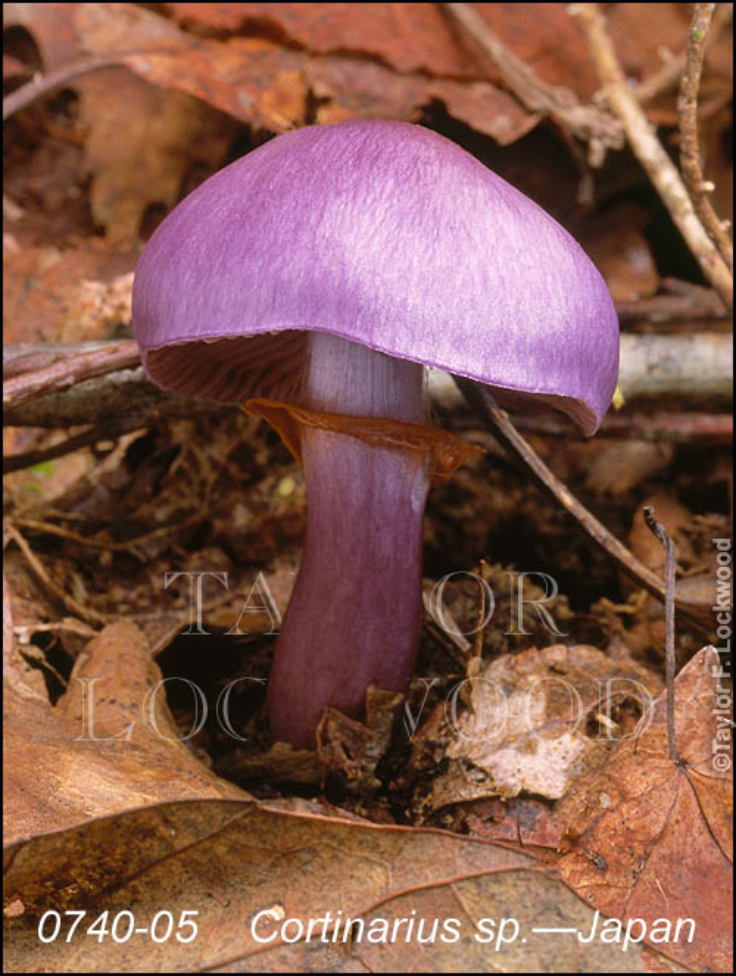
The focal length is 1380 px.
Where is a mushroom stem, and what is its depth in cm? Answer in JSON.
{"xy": [354, 545], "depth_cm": 18.0}
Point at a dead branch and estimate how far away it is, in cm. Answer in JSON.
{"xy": [565, 495], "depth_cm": 19.0}
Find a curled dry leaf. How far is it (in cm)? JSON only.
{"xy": [538, 722], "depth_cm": 16.8}
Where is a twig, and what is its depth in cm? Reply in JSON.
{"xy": [667, 626], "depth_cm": 16.1}
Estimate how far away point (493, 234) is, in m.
0.15
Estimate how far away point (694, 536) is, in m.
0.22
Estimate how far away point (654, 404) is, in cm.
23.2
